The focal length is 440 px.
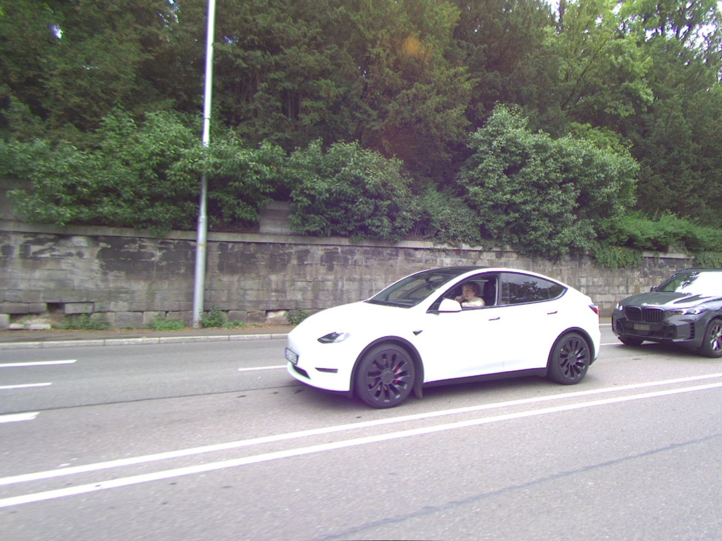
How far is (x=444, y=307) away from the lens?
5.21 m

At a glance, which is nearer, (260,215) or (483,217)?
(260,215)

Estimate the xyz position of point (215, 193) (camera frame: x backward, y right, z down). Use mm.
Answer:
(-10929, -3446, -1775)

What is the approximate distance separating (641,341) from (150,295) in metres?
11.4

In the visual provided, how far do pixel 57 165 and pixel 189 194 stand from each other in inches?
103

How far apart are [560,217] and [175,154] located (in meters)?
11.8

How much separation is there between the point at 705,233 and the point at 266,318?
18.5 m

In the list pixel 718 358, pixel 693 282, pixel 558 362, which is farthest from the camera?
pixel 693 282

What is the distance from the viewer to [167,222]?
35.6 ft

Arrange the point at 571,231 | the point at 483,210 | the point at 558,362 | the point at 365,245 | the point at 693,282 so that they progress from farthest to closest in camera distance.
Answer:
the point at 571,231, the point at 483,210, the point at 365,245, the point at 693,282, the point at 558,362

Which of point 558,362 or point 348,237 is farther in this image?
point 348,237

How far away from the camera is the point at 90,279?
34.1ft

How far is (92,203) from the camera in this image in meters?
10.3

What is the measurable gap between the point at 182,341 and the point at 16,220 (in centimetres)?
438

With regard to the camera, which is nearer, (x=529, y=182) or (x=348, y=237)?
(x=348, y=237)

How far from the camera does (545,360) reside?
592cm

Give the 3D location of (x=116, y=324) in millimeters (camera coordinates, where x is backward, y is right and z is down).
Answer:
(-10472, -5510, 1186)

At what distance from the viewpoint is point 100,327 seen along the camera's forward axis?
406 inches

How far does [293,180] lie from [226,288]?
3.11 m

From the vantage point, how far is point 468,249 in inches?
553

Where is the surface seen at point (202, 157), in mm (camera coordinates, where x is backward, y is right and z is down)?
(-10518, -3609, -2498)

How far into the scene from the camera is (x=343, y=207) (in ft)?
41.0

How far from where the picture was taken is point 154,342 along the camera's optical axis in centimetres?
919
